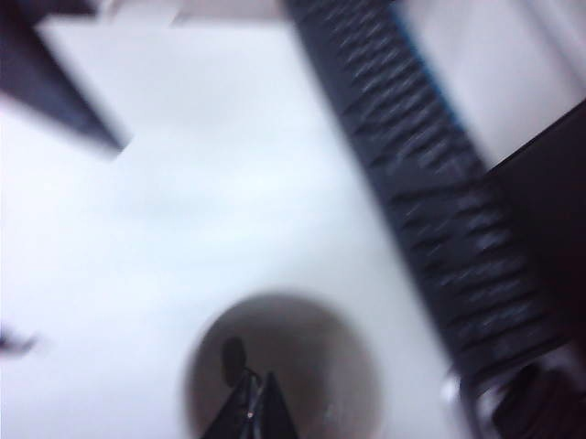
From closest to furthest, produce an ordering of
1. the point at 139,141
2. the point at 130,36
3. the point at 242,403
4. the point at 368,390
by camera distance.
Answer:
the point at 242,403 → the point at 368,390 → the point at 139,141 → the point at 130,36

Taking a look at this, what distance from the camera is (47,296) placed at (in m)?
0.26

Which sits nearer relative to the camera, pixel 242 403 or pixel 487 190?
pixel 242 403

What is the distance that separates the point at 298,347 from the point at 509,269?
0.23 m

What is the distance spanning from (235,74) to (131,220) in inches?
6.88

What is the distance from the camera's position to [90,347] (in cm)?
25.8

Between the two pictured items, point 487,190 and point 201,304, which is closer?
point 201,304

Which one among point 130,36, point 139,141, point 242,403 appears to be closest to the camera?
point 242,403

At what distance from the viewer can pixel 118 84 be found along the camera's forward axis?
34.7 cm

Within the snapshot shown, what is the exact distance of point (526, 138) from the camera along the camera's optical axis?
47.6 cm

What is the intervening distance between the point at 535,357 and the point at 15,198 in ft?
1.30

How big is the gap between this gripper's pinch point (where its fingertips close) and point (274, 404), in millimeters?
12

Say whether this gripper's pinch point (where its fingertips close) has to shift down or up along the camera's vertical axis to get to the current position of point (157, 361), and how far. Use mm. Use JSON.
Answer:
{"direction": "down", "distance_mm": 54}

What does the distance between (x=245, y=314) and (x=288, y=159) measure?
0.20 metres

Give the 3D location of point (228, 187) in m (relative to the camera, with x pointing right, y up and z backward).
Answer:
(-0.056, 0.025, -0.336)

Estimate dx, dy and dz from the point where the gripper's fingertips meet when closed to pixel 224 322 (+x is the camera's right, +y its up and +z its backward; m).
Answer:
(-0.023, -0.008, -0.085)

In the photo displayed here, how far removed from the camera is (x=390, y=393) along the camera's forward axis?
303 mm

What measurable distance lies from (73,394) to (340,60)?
35.0 cm

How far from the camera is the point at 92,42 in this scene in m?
0.36

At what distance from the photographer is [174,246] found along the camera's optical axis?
0.30 metres

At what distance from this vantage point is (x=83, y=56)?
349mm

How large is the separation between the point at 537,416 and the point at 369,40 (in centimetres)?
36.6

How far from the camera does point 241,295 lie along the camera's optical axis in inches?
11.85

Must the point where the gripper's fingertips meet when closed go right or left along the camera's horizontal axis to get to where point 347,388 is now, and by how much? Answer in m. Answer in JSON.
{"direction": "right", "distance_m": 0.032}

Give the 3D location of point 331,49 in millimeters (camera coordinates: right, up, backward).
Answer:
(33, 166, -411)

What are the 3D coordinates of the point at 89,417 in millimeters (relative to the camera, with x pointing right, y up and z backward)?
(-122, -116, -243)
